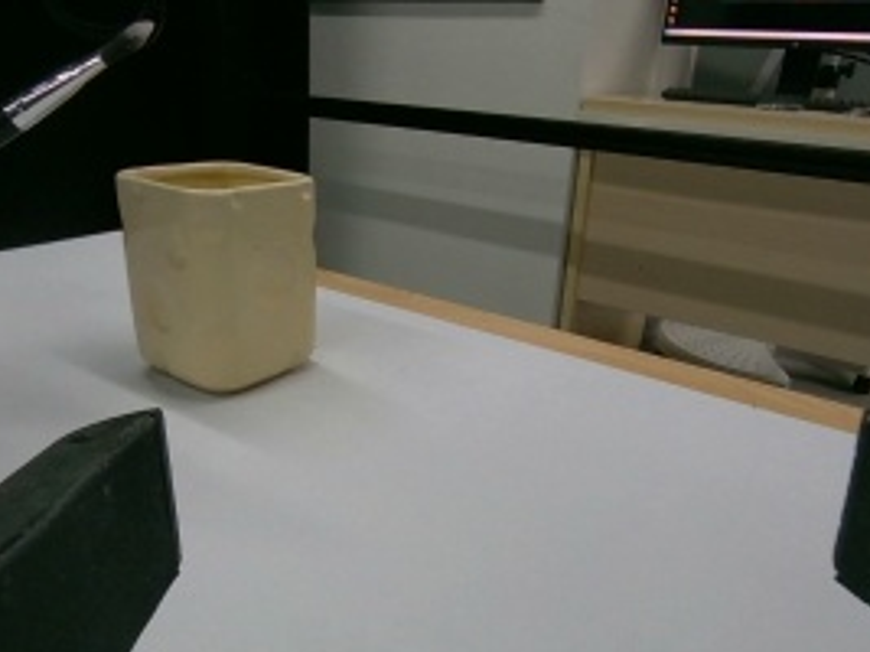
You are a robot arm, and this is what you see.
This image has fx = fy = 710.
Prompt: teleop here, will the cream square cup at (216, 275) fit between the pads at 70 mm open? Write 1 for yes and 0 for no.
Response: 0

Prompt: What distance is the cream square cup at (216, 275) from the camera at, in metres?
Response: about 0.349 m

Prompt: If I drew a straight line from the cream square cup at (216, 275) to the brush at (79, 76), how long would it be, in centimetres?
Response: about 10.1 cm

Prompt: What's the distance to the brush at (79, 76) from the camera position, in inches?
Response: about 11.5 in

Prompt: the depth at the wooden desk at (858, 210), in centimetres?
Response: about 125.2 cm

